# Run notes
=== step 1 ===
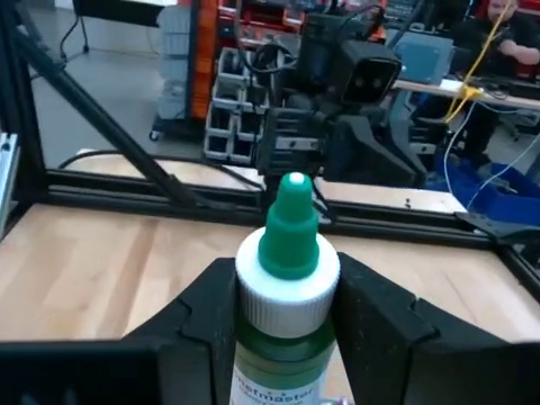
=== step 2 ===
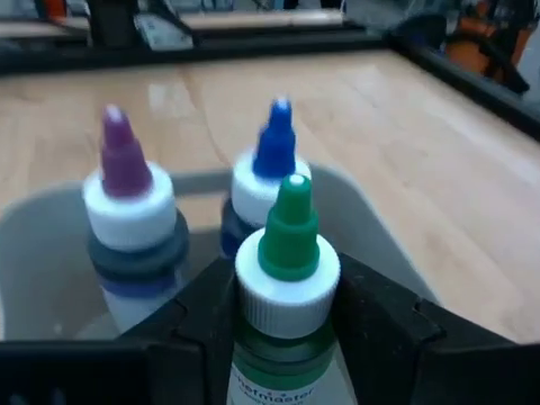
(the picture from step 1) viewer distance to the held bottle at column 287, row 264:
0.1 m
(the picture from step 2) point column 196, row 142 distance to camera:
0.3 m
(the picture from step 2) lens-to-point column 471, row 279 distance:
0.2 m
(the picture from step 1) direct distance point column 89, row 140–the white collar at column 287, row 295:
2.7 m
